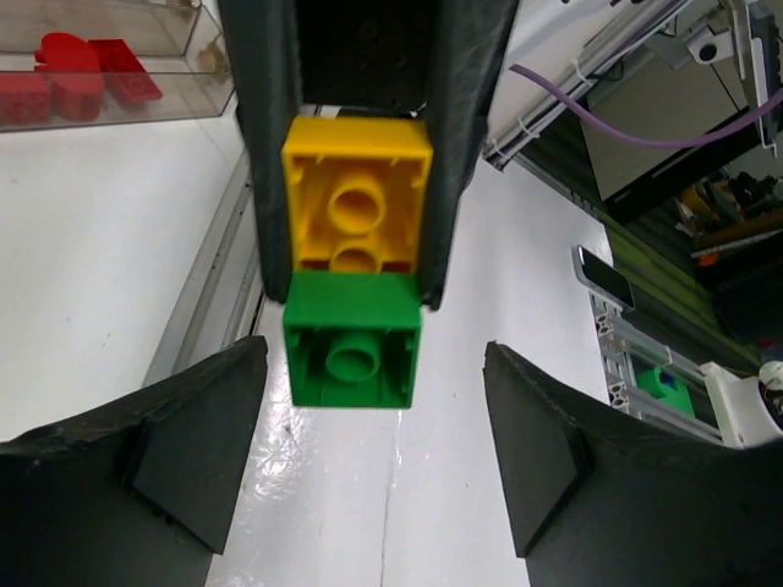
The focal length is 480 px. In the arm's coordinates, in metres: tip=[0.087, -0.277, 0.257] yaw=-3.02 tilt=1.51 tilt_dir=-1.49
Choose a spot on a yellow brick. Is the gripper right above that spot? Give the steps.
Yellow brick: at (355, 208)
Going straight down, the gripper lands at: (176, 500)
Error right in the image ~ -0.030 m (as if seen from straight overhead; perspective puts the point's pixel right of the landing spot)
Error up in the image ~ 0.010 m
Image right, in the arm's axes = (cos(yaw), sin(yaw)) = (cos(-3.02), sin(-3.02)) = (-0.993, -0.121)
Image up, in the arm's axes = (-sin(yaw), cos(yaw)) = (0.121, -0.993)
Move = error right * image right + error up * image up = -0.030 * (-0.993, -0.121) + 0.010 * (0.121, -0.993) = (0.031, -0.006) m
New position = tip + move = (0.087, -0.277) + (0.031, -0.006) = (0.118, -0.283) m
Distance to move = sqrt(0.031**2 + (-0.006)**2) = 0.032 m
Lined up (within 0.02 m)? 0.032 >= 0.02, so no
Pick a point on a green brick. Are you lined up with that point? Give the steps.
Green brick: at (351, 355)
Going straight down, the gripper lands at: (176, 500)
Error right in the image ~ -0.015 m (as if seen from straight overhead; perspective puts the point's pixel right of the landing spot)
Error up in the image ~ -0.012 m (as if seen from straight overhead; perspective puts the point's pixel above the landing spot)
Image right, in the arm's axes = (cos(yaw), sin(yaw)) = (cos(-3.02), sin(-3.02)) = (-0.993, -0.121)
Image up, in the arm's axes = (-sin(yaw), cos(yaw)) = (0.121, -0.993)
Move = error right * image right + error up * image up = -0.015 * (-0.993, -0.121) + (-0.012) * (0.121, -0.993) = (0.013, 0.014) m
New position = tip + move = (0.087, -0.277) + (0.013, 0.014) = (0.100, -0.263) m
Distance to move = sqrt(0.013**2 + 0.014**2) = 0.019 m
Lined up (within 0.02 m)? 0.019 < 0.02, so yes
